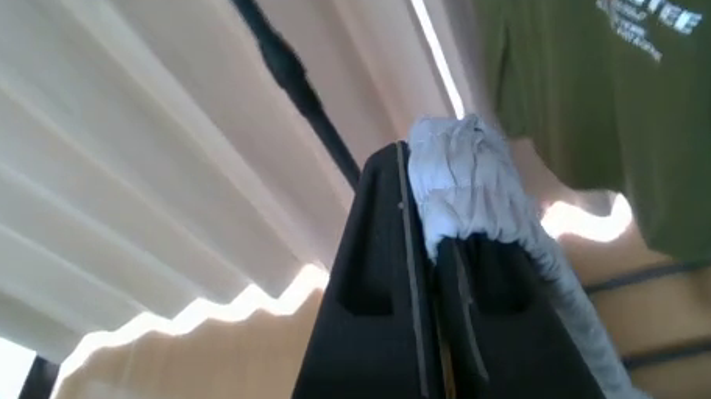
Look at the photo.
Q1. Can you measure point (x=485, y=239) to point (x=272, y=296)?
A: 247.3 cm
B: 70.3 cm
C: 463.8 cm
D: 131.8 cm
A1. D

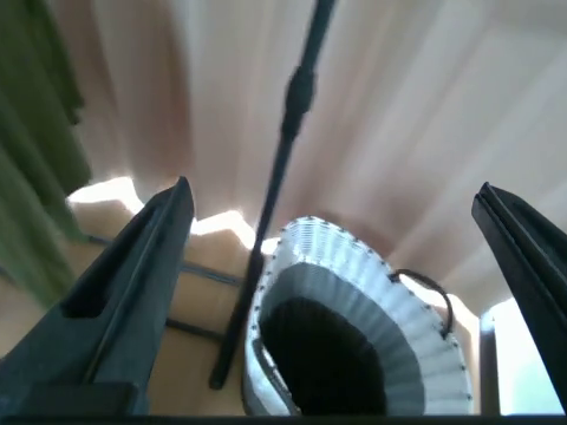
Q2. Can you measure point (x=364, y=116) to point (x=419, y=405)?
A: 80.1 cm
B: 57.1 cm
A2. B

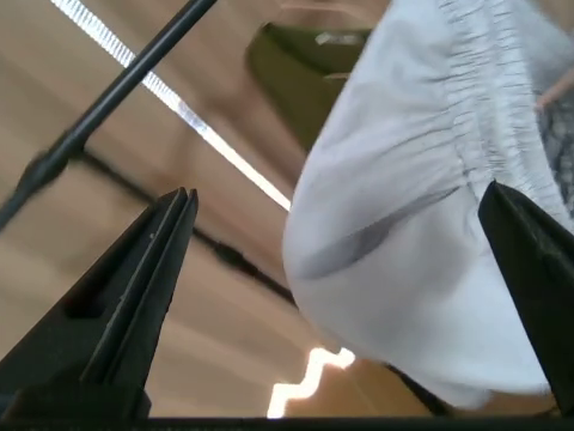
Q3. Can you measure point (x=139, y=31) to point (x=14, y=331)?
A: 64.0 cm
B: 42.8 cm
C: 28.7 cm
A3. A

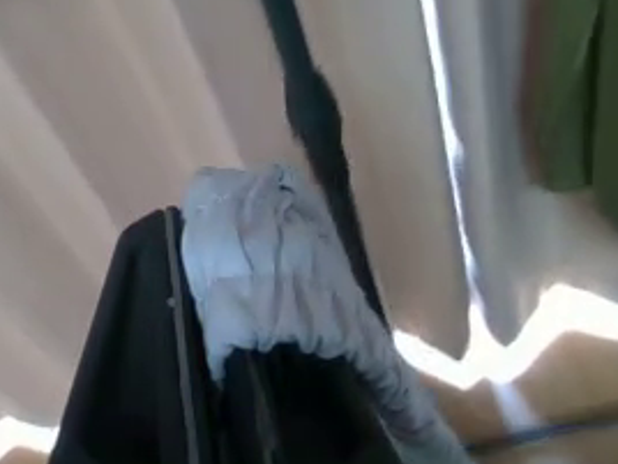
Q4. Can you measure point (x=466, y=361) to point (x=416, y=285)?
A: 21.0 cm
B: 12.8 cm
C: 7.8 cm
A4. A

